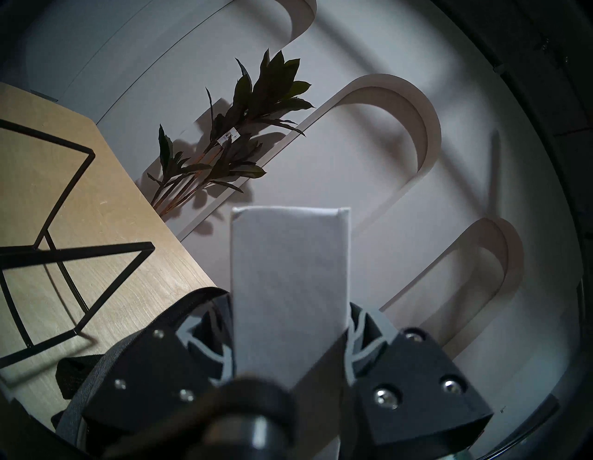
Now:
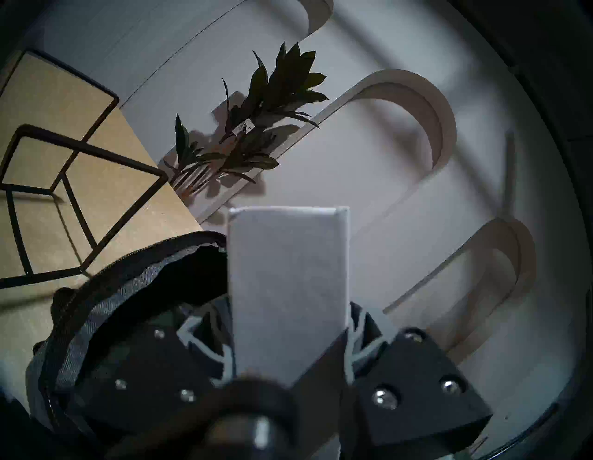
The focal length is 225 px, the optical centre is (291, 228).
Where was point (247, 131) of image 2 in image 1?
[233, 140]
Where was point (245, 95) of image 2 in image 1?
[229, 103]
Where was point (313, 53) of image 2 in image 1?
[297, 61]
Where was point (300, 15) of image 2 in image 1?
[283, 19]
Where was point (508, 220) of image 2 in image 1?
[494, 219]
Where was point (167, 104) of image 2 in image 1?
[150, 112]
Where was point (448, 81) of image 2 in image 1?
[432, 83]
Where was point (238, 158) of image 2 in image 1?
[224, 167]
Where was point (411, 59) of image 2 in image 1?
[395, 62]
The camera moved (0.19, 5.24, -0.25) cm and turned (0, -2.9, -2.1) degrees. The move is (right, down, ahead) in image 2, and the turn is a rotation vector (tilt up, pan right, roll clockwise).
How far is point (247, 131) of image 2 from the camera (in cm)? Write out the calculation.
In image 1: (233, 140)
Lens distortion: small
Corrected for the turn = (233, 140) rotated by (0, 2.9, 2.1) degrees = (248, 139)
Disparity in y = 139 - 131 = 8 px, too small to triangulate
Estimated depth ≈ 133.0 cm
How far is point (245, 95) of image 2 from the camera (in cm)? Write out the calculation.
In image 1: (229, 103)
Lens distortion: too large to triangulate
Estimated depth ≈ 145.3 cm
